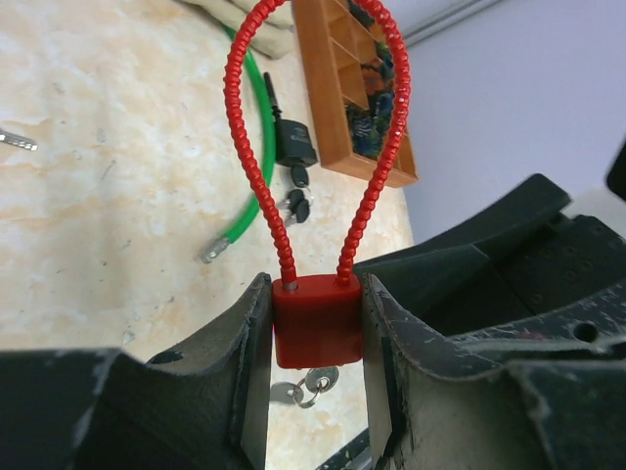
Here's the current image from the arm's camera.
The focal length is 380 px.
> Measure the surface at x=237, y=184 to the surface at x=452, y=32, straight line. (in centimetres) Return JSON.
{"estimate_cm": 66.1}
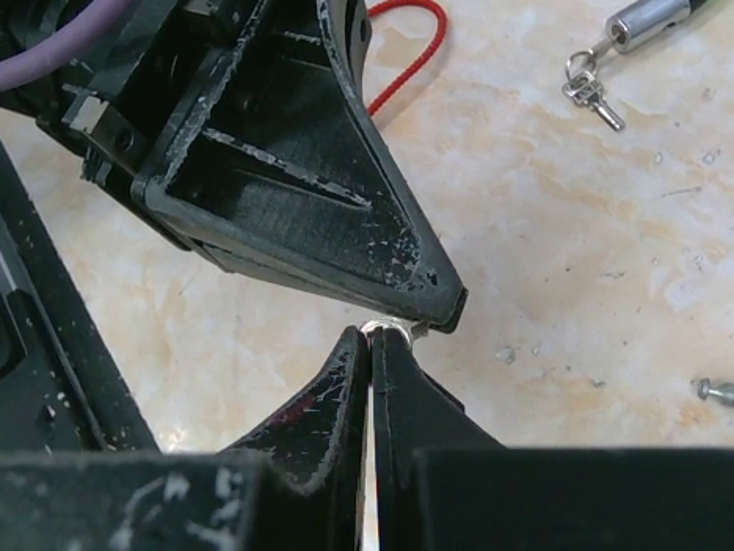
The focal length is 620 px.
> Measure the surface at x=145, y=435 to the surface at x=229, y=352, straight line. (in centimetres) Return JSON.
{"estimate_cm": 6.1}
